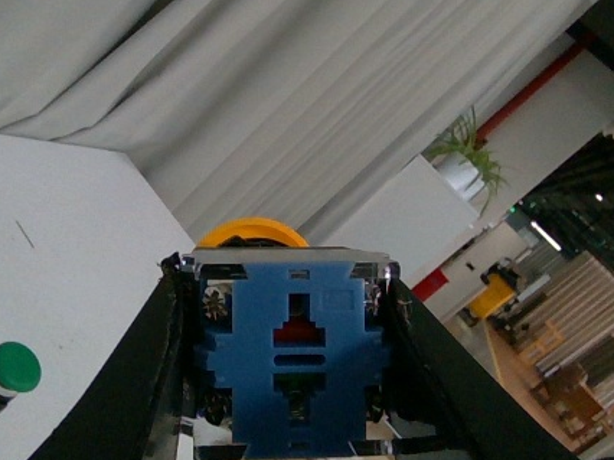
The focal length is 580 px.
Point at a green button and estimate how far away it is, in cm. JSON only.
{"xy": [16, 368], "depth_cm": 38.3}
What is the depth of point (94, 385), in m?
0.071
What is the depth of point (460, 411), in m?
0.068
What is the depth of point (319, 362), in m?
0.085
